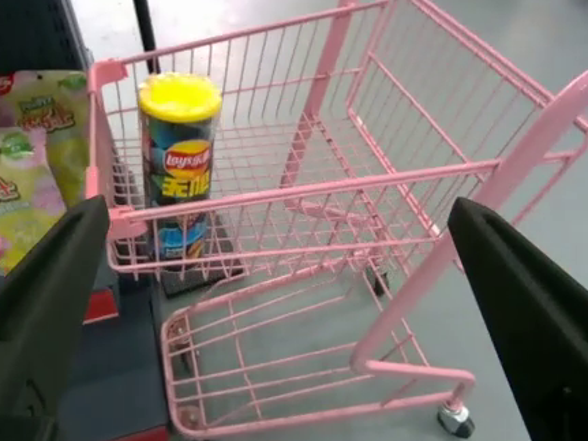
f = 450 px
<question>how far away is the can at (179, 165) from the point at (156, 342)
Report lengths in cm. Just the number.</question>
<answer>67.5</answer>
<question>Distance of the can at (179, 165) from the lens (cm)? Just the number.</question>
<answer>39.3</answer>
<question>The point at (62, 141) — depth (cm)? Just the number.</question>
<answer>63.9</answer>
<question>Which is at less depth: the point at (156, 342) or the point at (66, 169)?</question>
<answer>point at (66, 169)</answer>
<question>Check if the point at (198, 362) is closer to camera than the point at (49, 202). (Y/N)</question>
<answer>N</answer>
